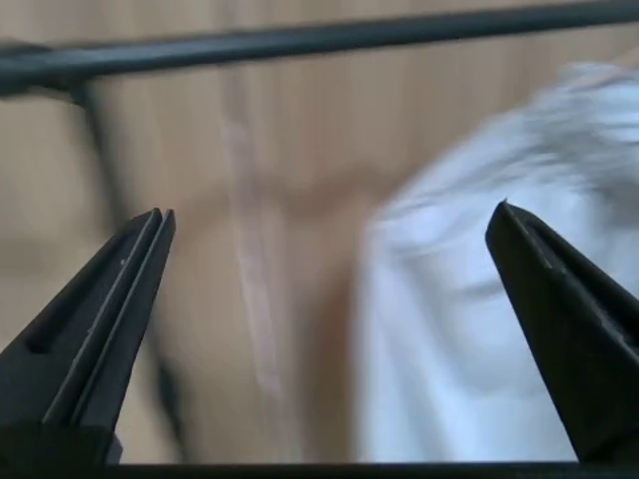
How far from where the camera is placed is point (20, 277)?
0.524 m

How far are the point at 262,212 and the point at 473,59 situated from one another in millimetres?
365

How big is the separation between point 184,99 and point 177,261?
0.742 ft

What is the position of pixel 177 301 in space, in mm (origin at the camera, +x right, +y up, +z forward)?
(-214, -93, 633)

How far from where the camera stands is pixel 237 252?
24.21 inches

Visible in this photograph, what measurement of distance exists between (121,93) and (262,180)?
0.198 metres

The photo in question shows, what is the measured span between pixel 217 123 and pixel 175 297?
270mm

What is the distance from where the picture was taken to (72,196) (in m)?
0.507

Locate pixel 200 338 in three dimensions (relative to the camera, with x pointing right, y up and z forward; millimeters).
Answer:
(-192, -158, 677)

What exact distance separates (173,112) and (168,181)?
3.48 inches

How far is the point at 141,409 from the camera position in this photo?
0.709 meters

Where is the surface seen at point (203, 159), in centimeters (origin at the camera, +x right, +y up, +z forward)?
(-14.9, 10.2, 53.8)

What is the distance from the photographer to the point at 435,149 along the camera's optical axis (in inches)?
25.93

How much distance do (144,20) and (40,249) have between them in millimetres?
302

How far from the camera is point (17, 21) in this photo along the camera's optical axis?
412mm

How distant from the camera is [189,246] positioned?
59.5cm

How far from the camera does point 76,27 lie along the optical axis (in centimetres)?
43.8

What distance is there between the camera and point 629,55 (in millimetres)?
698
